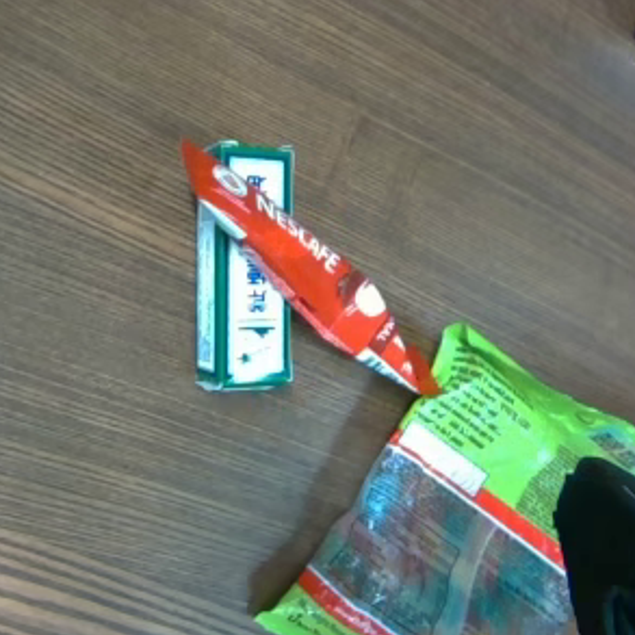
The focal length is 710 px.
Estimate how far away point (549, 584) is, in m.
0.324
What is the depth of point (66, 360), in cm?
27.8
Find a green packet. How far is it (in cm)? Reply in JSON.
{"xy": [436, 564], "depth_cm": 31.4}
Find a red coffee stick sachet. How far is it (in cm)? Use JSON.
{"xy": [326, 289], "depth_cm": 28.3}
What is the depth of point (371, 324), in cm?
29.0
